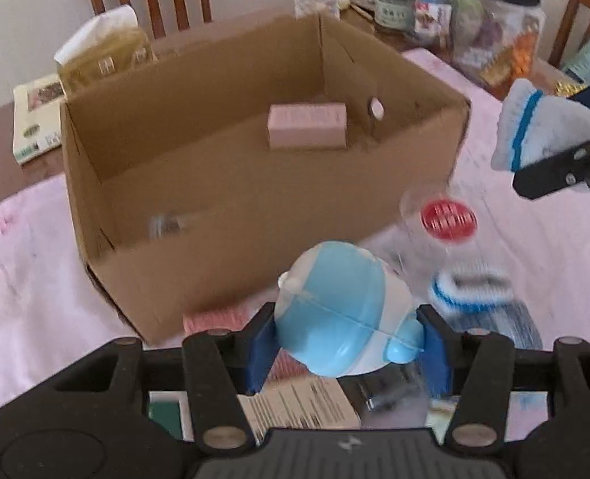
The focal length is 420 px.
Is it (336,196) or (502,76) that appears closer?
(336,196)

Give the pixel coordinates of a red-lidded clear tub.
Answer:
[446, 219]

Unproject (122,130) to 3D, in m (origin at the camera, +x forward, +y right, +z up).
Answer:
(0.390, -0.175, 0.105)

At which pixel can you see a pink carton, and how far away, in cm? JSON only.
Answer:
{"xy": [306, 125], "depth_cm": 40.5}

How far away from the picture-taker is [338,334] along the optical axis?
120 millimetres

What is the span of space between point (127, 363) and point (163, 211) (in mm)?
311

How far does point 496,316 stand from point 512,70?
389 mm

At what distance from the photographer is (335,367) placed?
124mm

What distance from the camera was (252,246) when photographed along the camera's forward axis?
0.272 m

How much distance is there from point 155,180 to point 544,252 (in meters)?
0.374

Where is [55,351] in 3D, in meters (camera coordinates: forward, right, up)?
(0.295, -0.195, -0.091)

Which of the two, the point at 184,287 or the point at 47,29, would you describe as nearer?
the point at 184,287

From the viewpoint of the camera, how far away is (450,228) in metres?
0.300

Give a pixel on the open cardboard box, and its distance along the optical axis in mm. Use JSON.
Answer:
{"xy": [252, 199], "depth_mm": 239}

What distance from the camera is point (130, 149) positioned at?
40.8cm

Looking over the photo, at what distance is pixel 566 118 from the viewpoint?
0.187 metres

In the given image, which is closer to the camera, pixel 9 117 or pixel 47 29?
pixel 9 117

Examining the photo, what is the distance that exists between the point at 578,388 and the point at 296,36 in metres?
0.428

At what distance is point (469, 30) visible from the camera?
463 mm

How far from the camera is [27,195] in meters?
0.409

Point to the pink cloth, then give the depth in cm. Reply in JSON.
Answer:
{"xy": [582, 262], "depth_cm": 31.0}
